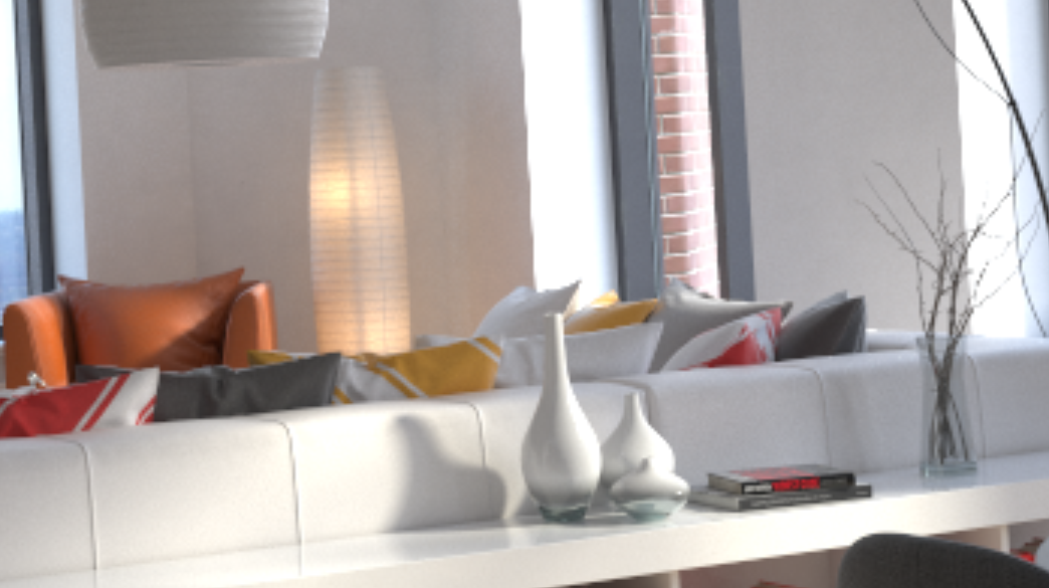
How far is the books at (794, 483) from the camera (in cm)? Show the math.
Endpoints: (704, 492), (857, 478)
Real size ≈ 30.4 cm
Size in pixels = √((857 − 704)² + (492 − 478)²) = 154 px
Focal length ≈ 2670 px
Distance from the camera = focal length × real size / size in pixels = 2670 × 30.4 / 154 = 527.1 cm
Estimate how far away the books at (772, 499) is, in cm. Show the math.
Endpoints: (689, 502), (872, 490)
Real size ≈ 36.3 cm
Size in pixels = √((872 − 689)² + (502 − 490)²) = 183 px
Distance from the camera = focal length × real size / size in pixels = 2670 × 36.3 / 183 = 529.6 cm
